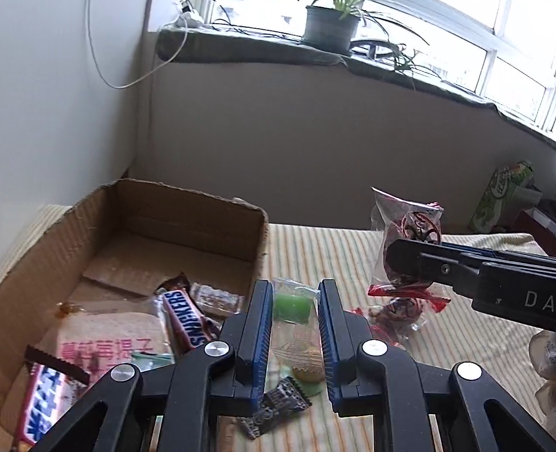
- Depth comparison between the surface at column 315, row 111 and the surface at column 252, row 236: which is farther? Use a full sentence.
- Of the surface at column 315, row 111 and the surface at column 252, row 236, the more remote from the camera is the surface at column 315, row 111.
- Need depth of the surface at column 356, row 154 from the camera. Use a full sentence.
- From where the picture was taken, the surface at column 356, row 154 is about 78.3 centimeters away.
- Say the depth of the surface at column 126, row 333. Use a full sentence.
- Relative to the camera, the surface at column 126, row 333 sits at a depth of 17.0 centimeters.
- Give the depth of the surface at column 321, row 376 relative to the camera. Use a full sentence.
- The surface at column 321, row 376 lies at roughly 21.5 centimeters from the camera.
